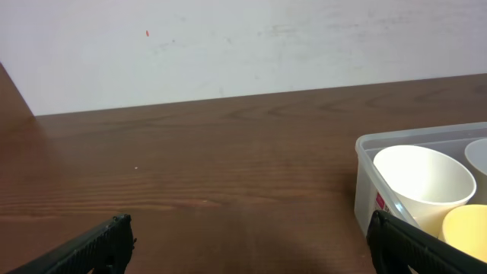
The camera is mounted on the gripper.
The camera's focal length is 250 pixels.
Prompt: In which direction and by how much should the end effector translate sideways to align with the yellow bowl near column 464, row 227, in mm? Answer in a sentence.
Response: The lateral offset of the yellow bowl near column 464, row 227 from the gripper fingertips is 161 millimeters to the right.

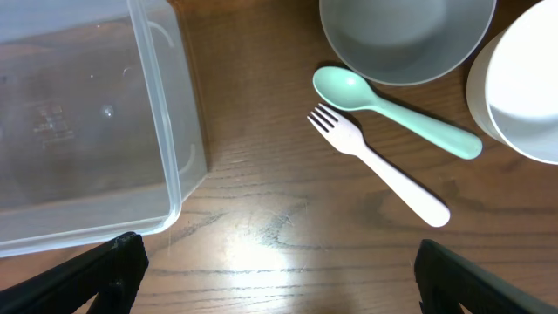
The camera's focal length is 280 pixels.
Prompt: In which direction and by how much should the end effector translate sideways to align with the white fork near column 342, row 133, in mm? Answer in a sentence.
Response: The lateral offset of the white fork near column 342, row 133 from the gripper fingertips is 57 millimeters to the right.

